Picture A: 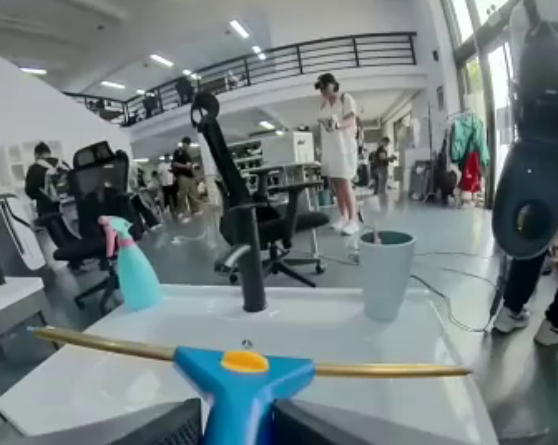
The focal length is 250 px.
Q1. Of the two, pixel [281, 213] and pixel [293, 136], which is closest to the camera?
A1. pixel [281, 213]

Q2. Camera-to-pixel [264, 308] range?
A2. ~0.46 meters

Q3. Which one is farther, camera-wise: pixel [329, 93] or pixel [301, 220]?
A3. pixel [329, 93]

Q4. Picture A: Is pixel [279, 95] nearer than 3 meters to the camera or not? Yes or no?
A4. no

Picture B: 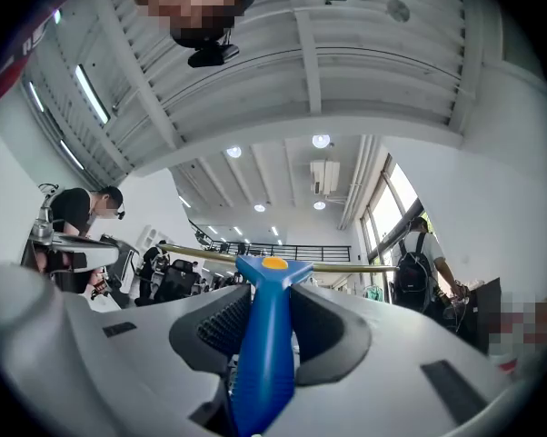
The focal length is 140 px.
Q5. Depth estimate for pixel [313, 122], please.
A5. ~1.22 meters

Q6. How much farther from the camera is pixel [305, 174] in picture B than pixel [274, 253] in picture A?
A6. 4.40 meters

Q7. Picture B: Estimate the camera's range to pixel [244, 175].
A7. ~6.92 meters

